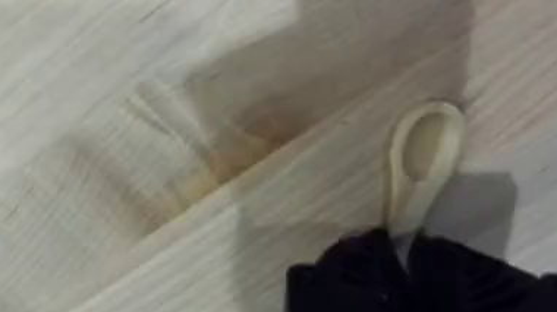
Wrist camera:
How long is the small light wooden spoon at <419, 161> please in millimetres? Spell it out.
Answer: Fifty-two millimetres.
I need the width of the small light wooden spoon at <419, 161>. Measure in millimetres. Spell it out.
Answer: Twenty-five millimetres.
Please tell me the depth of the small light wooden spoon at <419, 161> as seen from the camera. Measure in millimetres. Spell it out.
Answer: One hundred ninety-three millimetres.
